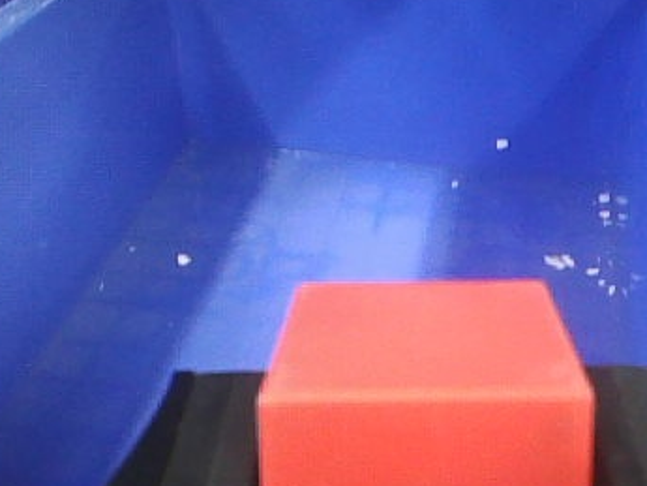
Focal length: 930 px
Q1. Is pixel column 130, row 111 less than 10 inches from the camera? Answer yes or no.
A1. no

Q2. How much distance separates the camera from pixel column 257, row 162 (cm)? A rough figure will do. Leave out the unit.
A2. 66

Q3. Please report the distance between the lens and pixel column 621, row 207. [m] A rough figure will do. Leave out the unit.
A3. 0.60

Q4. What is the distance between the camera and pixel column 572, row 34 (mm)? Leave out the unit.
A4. 571

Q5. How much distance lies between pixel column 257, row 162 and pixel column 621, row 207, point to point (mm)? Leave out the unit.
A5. 251

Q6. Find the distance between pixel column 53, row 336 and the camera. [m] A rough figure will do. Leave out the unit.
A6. 0.52

